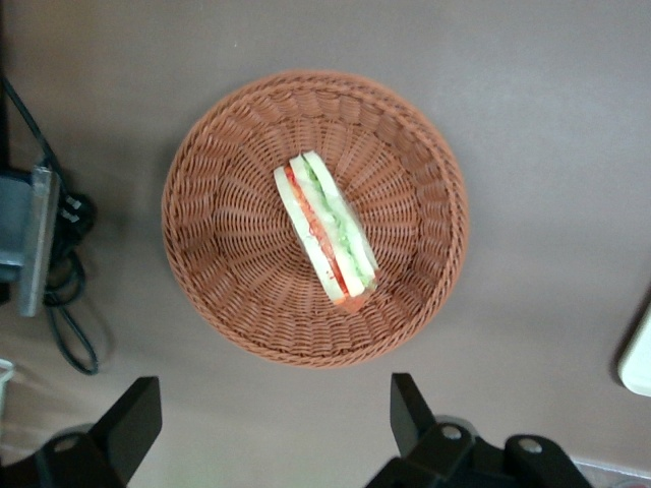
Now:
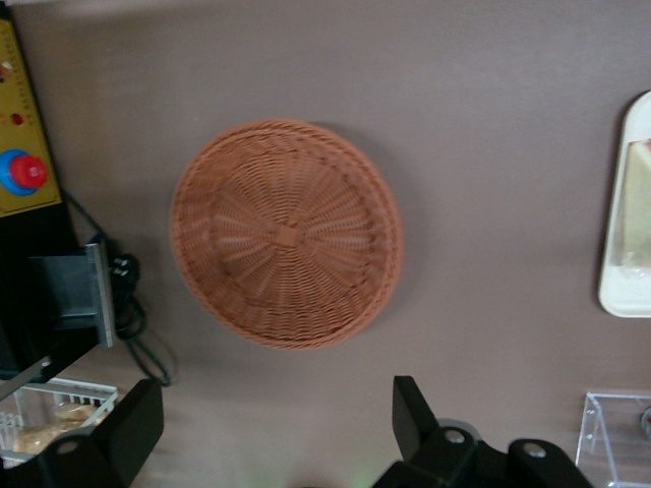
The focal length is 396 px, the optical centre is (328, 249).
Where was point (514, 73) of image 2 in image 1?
[623, 113]
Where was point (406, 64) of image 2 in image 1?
[516, 64]
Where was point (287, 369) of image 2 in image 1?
[257, 380]
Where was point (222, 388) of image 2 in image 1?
[165, 389]
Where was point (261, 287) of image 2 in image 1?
[260, 279]
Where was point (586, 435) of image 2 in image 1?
out of view
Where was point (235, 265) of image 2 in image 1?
[233, 245]
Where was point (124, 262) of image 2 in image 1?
[77, 205]
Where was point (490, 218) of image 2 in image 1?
[543, 262]
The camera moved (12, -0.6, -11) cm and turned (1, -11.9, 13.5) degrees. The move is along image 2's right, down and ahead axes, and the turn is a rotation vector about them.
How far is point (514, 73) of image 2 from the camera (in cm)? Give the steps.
Same point in image 1: (623, 113)
Lens distortion: small
Corrected for the turn = (623, 113) rotated by (-1, 11.9, -13.5) degrees = (721, 7)
Shift in x = 721 - 514 = 207 px
Pixels from centre = 721 - 328 = 393 px
Depth = (focal length * move right - pixels from centre * move ahead) / shift = (396 * 12 - 393 * (-11)) / 207 = (4752 - (-4323)) / 207 = 9075 / 207 = 43.8 cm
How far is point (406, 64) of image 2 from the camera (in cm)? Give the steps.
Same point in image 1: (516, 64)
Lens distortion: small
Corrected for the turn = (516, 64) rotated by (-1, 11.9, -13.5) degrees = (570, -2)
Shift in x = 570 - 406 = 164 px
Pixels from centre = 570 - 328 = 242 px
Depth = (focal length * move right - pixels from centre * move ahead) / shift = (396 * 12 - 242 * (-11)) / 164 = (4752 - (-2662)) / 164 = 7414 / 164 = 45.2 cm
